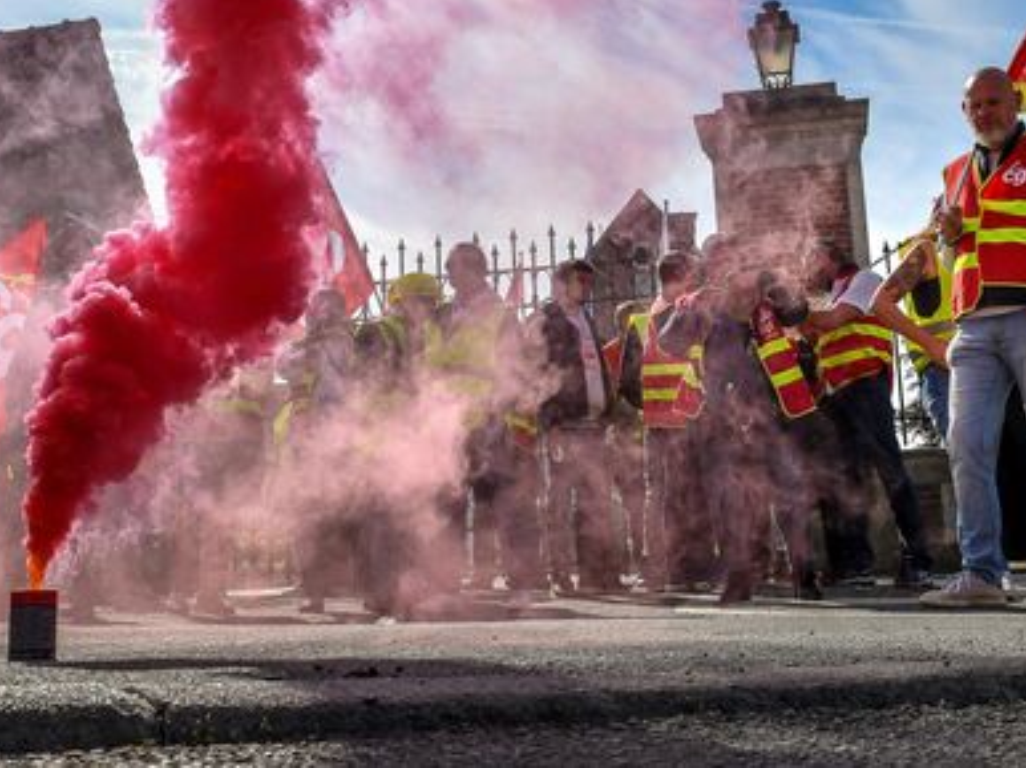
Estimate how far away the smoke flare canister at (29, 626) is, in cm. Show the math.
Endpoints: (32, 588), (32, 663)
Physical span ≈ 17.8 cm
Span in pixels = 663 - 588 = 75 px
Focal length ≈ 1560 px
Depth = focal length × physical span / span in pixels = 1560 × 17.8 / 75 = 370.2 cm
